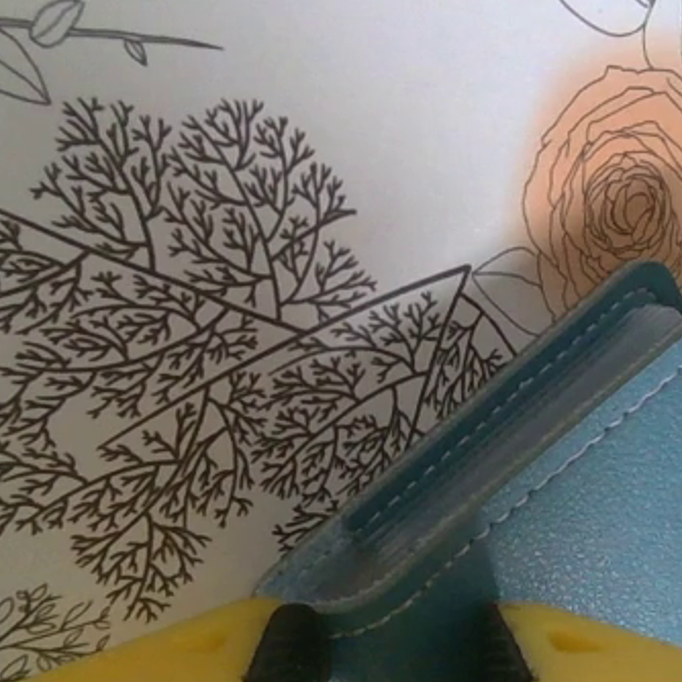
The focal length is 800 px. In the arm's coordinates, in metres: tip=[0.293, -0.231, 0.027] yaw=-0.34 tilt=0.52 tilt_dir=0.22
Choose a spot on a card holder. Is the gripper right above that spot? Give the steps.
Card holder: pixel (674, 486)
Where the gripper would land: (389, 635)
Error right in the image ≈ 0.035 m
Error up in the image ≈ 0.015 m
Image right, in the arm's axes = (cos(yaw), sin(yaw)) = (cos(-0.34), sin(-0.34)) = (0.943, -0.333)
Image up, in the arm's axes = (-sin(yaw), cos(yaw)) = (0.333, 0.943)
Move = error right * image right + error up * image up = 0.035 * (0.943, -0.333) + 0.015 * (0.333, 0.943) = (0.038, 0.002) m
Target = tip + move = (0.293, -0.231) + (0.038, 0.002) = (0.331, -0.229) m
Length of the move = sqrt(0.038^2 + 0.002^2) = 0.038 m
Lined up (within 0.02 m)? 0.038 >= 0.02, so no
